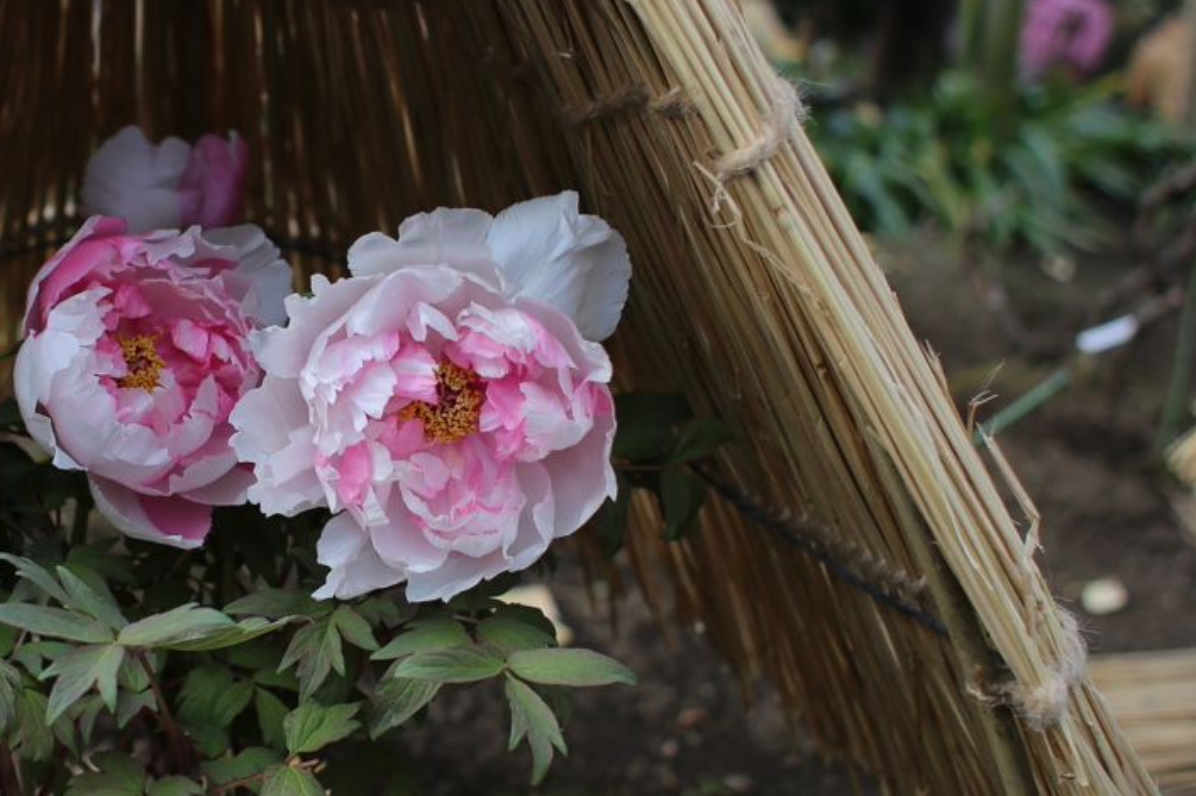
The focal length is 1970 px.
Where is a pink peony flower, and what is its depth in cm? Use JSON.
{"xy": [446, 398], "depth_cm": 72.1}
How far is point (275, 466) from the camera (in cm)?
72.7
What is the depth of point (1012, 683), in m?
0.68
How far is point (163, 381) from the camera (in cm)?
77.5
